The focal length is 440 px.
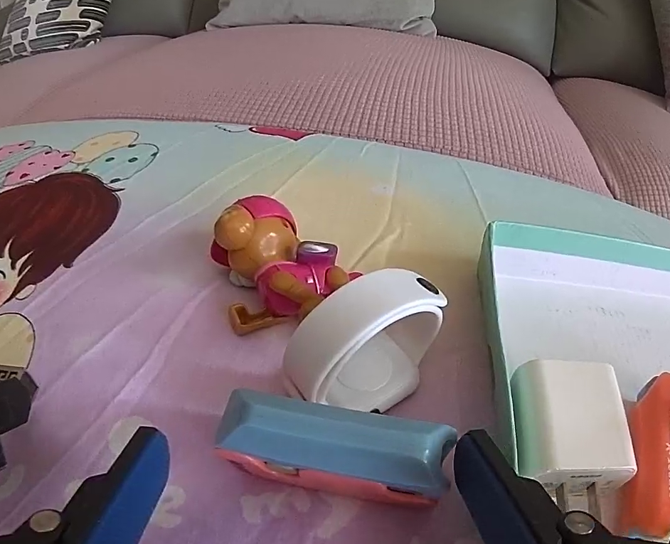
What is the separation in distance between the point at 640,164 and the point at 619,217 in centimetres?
19.6

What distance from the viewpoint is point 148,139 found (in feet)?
1.054

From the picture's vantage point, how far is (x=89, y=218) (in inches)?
9.36

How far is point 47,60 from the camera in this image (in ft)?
2.415

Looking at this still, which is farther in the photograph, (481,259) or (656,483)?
(481,259)

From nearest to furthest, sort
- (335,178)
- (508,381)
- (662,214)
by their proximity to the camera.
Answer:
(508,381)
(335,178)
(662,214)

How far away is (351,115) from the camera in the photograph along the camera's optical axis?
0.381 m

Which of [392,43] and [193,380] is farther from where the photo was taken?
[392,43]

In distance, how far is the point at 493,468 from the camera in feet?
0.290

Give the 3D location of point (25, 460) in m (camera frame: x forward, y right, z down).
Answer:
(0.128, -0.121, 0.071)

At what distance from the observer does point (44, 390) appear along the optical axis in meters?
0.152

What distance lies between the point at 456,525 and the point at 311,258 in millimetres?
117

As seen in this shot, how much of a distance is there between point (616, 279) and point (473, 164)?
14.1 cm

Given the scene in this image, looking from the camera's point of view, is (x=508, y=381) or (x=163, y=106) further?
(x=163, y=106)

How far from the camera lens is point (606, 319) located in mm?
185

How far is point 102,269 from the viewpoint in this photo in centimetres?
20.4

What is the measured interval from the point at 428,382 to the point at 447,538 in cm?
6.2

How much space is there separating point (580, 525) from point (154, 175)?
11.51 inches

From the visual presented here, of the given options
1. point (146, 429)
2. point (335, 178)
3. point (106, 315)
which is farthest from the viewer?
point (335, 178)

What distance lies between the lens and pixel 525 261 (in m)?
0.198

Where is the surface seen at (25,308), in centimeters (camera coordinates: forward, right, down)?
(18.5, -15.9, 1.6)

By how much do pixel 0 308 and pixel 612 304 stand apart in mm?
322

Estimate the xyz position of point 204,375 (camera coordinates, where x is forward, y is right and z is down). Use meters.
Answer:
(0.163, -0.051, 0.040)
